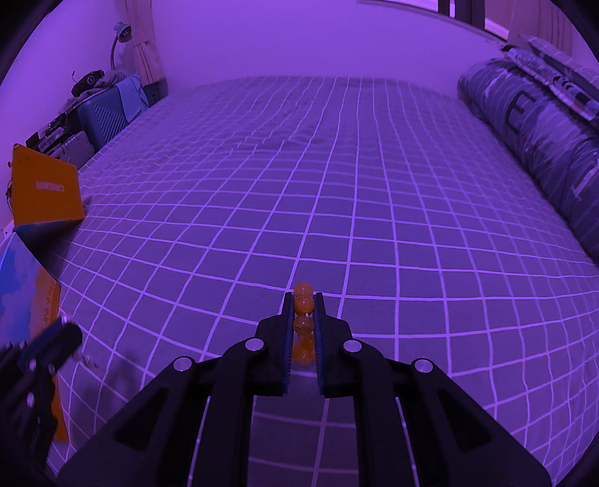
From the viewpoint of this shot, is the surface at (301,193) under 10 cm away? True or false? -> false
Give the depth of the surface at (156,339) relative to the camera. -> The depth is 16.1 cm.
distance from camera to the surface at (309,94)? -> Close to 67.0 cm.
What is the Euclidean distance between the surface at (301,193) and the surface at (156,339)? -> Around 25.0 cm, point to point.
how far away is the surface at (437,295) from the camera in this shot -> 19.0 cm.
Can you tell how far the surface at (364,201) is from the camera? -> Close to 29.7 cm.
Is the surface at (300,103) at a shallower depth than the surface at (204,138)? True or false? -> false
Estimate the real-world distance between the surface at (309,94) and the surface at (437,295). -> The distance is about 74.5 cm.
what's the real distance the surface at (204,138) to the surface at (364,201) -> It comes to 44.5 cm.
